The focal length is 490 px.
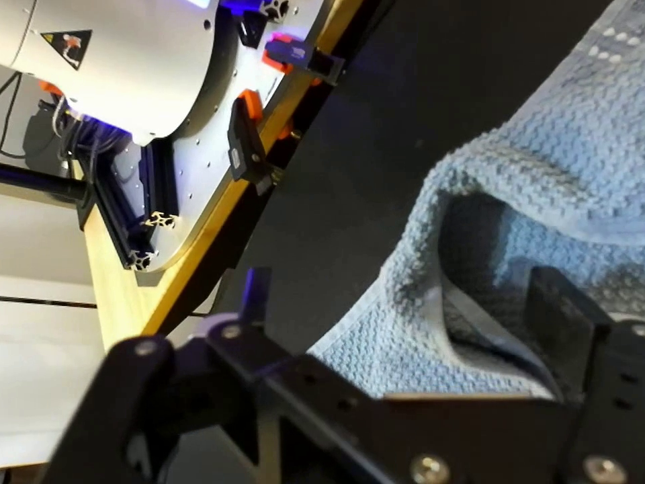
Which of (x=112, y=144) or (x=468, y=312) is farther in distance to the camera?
(x=112, y=144)

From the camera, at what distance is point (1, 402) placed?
1.167 metres

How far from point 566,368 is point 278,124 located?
339 mm

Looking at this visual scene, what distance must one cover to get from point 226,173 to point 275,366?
0.365 meters

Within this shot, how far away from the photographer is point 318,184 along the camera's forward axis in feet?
1.060

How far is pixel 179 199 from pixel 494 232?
1.193 ft

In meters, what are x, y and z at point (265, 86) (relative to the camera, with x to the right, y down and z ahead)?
(-0.049, -0.132, 0.418)

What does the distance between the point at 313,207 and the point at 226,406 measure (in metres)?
0.218

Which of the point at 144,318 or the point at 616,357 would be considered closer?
the point at 616,357

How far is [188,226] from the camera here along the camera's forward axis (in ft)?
1.553

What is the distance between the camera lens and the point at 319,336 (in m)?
0.299

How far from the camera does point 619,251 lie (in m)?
0.178

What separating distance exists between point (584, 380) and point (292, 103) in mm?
344

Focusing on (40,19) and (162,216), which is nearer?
(40,19)

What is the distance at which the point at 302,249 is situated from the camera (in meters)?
0.325

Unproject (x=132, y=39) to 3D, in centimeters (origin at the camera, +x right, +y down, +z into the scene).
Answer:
(-16.1, -17.1, 41.3)

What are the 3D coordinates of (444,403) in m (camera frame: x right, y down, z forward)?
(0.024, 0.032, 0.097)

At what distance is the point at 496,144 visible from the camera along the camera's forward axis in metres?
0.194

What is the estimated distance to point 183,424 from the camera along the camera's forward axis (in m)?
0.113

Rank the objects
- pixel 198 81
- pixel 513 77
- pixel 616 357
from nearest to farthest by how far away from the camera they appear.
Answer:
pixel 616 357 < pixel 513 77 < pixel 198 81

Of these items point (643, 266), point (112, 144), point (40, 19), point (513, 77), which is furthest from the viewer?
point (112, 144)

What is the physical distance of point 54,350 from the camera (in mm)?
1291

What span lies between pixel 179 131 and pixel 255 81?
135mm
